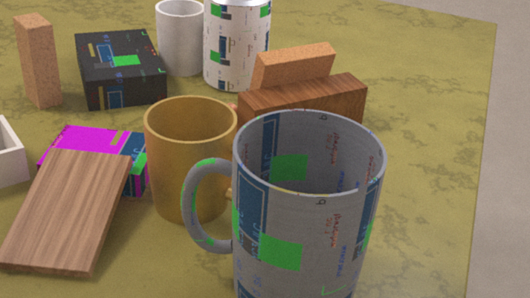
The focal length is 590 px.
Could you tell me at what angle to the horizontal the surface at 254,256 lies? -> 88 degrees
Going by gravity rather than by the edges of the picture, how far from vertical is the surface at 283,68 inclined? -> 15 degrees
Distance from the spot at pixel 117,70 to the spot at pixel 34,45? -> 82 mm
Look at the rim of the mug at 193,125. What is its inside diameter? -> 67 mm
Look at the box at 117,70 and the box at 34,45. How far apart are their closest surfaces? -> 23 mm
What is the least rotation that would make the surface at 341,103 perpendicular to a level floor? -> 0 degrees
